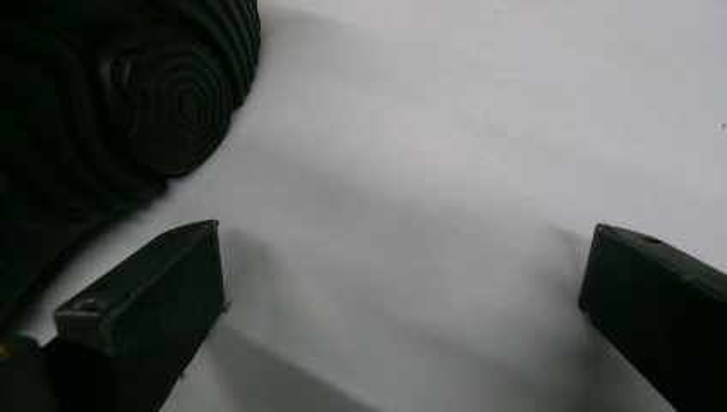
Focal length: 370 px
point (381, 30) camera depth (inches)	6
distance from camera to point (528, 390) (inches)	4
distance from point (252, 143) to point (528, 390) (inches)	4
depth to point (252, 143) (inches)	5
closest between point (192, 217) and point (671, 380)	point (671, 380)
sensor-to-point (561, 330) distance (inches)	4
point (67, 157) depth (from camera) (inches)	4
